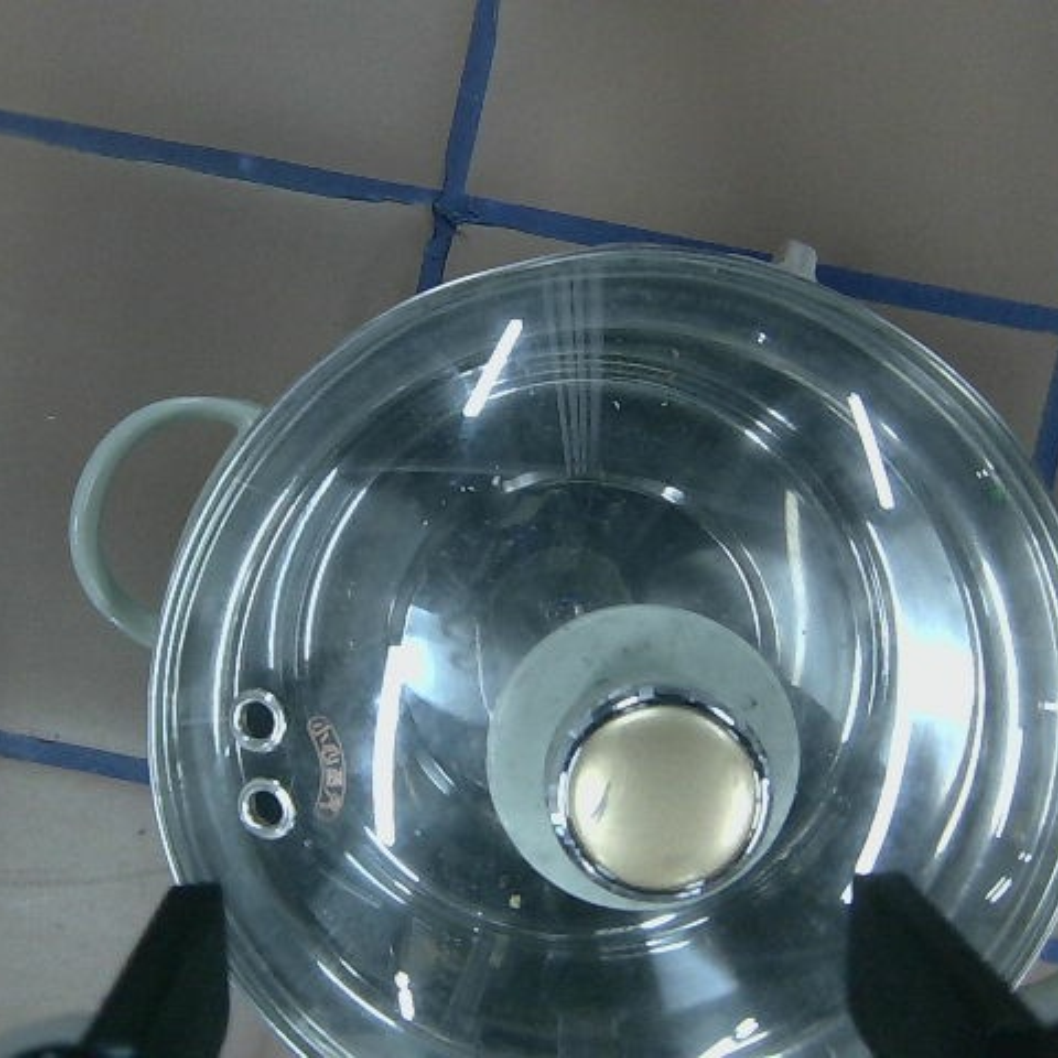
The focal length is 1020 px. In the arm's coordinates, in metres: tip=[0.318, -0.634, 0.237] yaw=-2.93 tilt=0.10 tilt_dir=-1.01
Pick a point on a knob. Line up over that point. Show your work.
Knob: at (662, 787)
Spot straight below the gripper: (521, 801)
Error right in the image ~ 0.027 m
Error up in the image ~ 0.007 m
Image right, in the arm's axes = (cos(yaw), sin(yaw)) = (cos(-2.93), sin(-2.93)) = (-0.978, -0.210)
Image up, in the arm's axes = (-sin(yaw), cos(yaw)) = (0.210, -0.978)
Move = error right * image right + error up * image up = 0.027 * (-0.978, -0.210) + 0.007 * (0.210, -0.978) = (-0.025, -0.013) m
Goal = tip + move = (0.318, -0.634) + (-0.025, -0.013) = (0.293, -0.647) m
Length of the move = sqrt((-0.025)**2 + (-0.013)**2) = 0.028 m
Lined up already (within 0.02 m)? 0.028 >= 0.02, so no
